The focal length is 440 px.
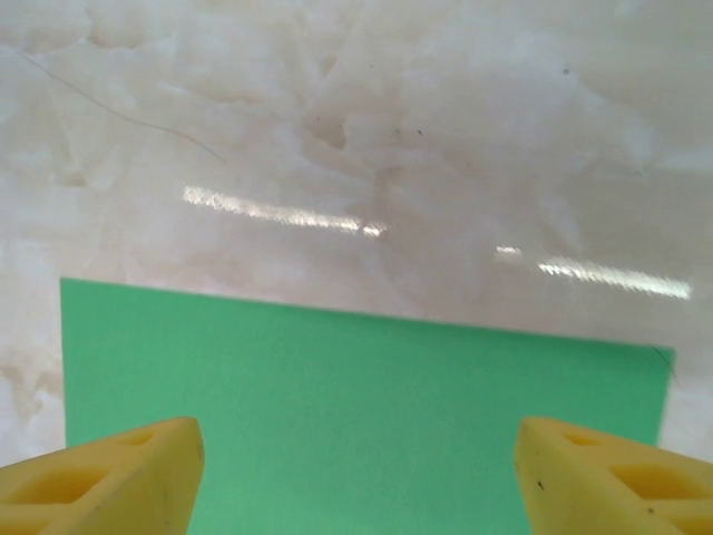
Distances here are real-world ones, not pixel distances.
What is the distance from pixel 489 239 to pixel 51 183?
0.139m

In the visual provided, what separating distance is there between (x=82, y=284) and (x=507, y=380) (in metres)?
0.138

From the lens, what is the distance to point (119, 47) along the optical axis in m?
0.130

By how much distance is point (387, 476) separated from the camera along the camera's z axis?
136 millimetres

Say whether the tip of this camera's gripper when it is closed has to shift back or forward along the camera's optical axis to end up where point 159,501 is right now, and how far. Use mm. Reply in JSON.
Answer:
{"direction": "back", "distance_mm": 17}

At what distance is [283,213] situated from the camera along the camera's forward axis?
12.9cm

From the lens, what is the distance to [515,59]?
4.41 inches

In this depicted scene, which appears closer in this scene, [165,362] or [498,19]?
[498,19]

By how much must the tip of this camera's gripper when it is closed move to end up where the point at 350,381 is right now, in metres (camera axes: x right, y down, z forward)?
(-0.003, -0.002, 0.040)

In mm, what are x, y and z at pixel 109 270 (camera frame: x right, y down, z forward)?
(-81, -1, 142)

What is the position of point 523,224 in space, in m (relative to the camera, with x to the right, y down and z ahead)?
(0.045, -0.013, 0.118)

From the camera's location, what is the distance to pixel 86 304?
0.146m

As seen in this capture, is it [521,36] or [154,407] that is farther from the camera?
[154,407]

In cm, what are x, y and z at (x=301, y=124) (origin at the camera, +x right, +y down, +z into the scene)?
(-1.6, -4.2, 12.4)

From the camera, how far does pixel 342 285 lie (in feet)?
0.424

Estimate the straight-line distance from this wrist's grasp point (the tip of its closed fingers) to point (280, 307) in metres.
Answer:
0.053

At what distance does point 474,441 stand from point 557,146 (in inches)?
3.40

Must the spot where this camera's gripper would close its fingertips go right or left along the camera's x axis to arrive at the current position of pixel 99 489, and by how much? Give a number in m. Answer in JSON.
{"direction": "left", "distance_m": 0.038}

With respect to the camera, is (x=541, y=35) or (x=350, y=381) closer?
(x=541, y=35)

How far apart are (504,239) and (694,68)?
6.0cm

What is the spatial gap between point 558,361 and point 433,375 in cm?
3.5

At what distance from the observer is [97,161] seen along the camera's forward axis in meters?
0.137

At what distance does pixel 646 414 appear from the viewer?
120 mm

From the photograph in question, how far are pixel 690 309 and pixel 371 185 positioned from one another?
0.091 metres

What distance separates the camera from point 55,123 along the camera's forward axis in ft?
0.451
